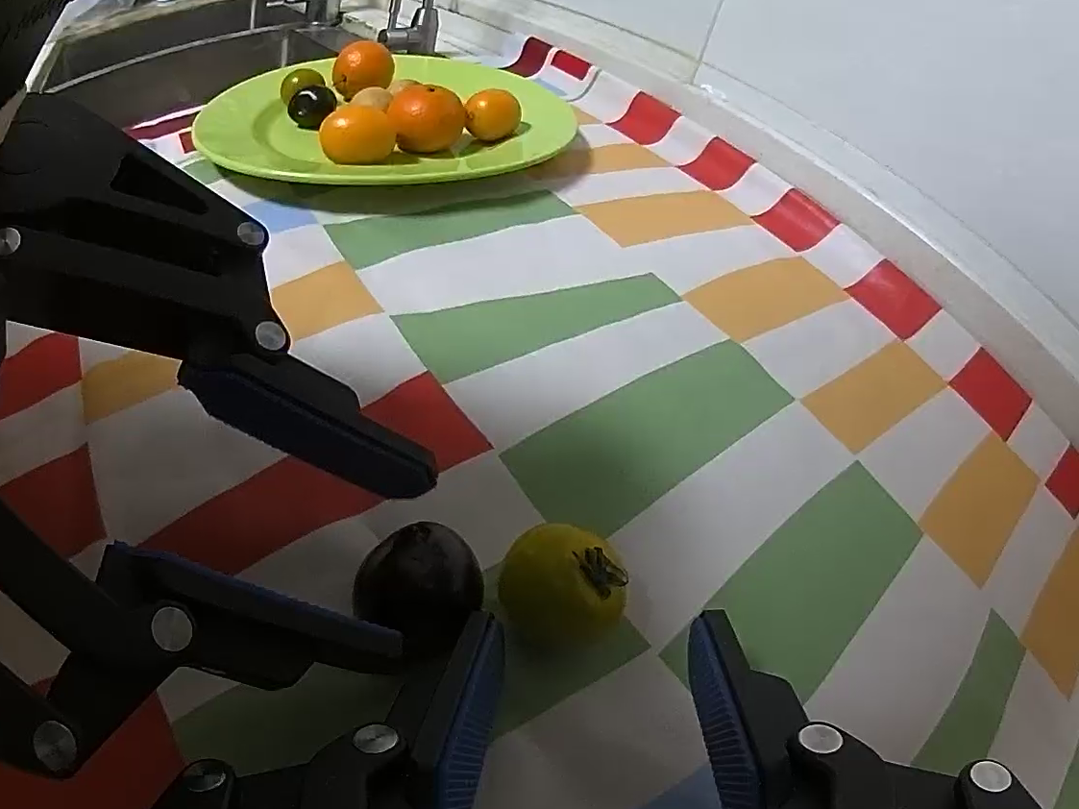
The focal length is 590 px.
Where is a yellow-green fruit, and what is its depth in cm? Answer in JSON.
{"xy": [563, 580], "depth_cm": 12.2}
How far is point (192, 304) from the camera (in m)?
0.089
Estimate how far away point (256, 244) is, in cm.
10.6
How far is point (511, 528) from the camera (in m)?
0.154
